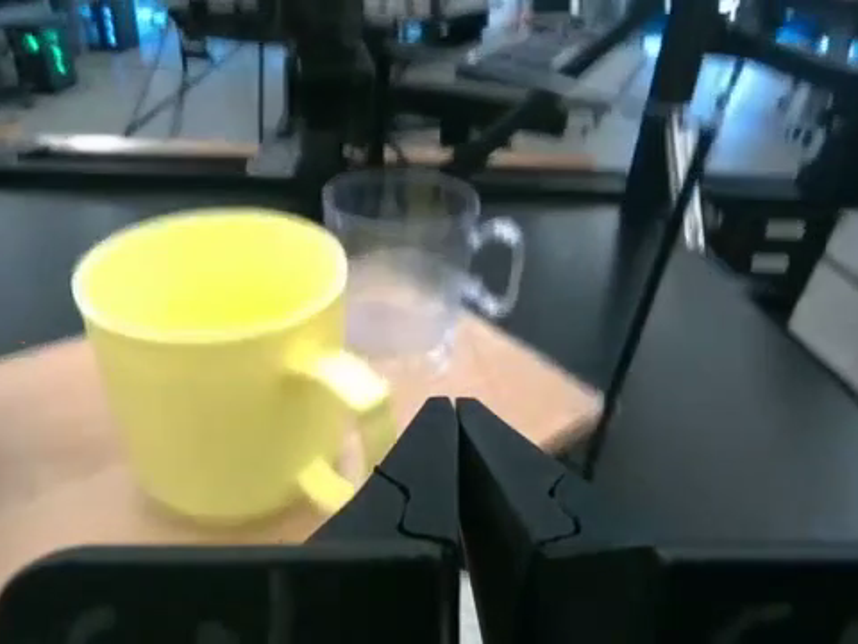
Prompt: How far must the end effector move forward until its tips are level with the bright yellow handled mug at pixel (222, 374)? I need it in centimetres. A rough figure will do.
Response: ~7 cm

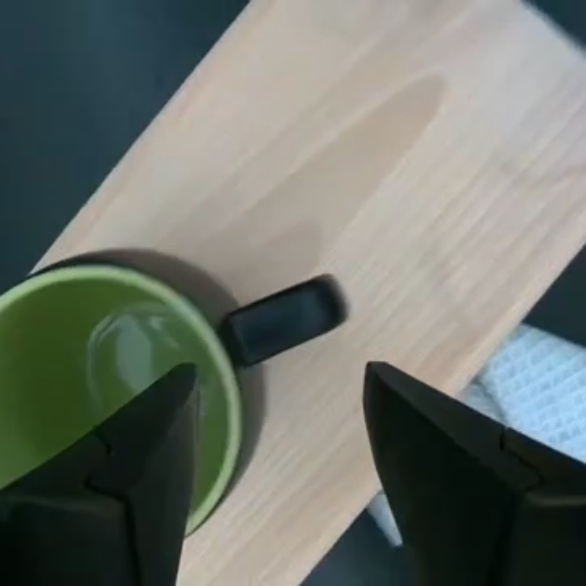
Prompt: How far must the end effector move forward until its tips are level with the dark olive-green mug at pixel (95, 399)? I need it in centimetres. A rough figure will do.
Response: ~12 cm

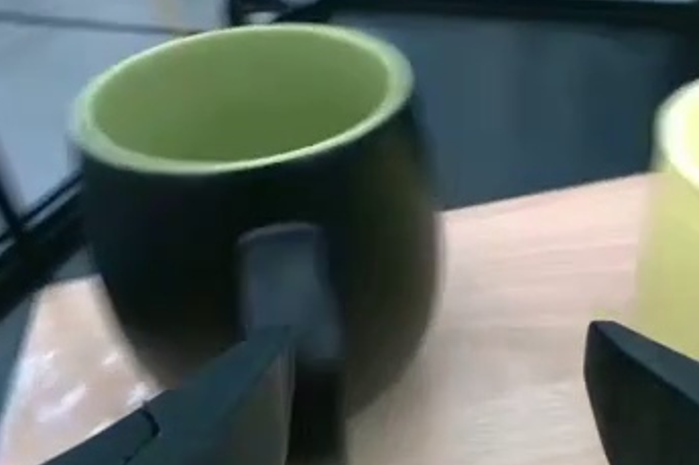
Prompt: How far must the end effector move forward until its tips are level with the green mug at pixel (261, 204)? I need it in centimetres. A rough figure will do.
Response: ~4 cm

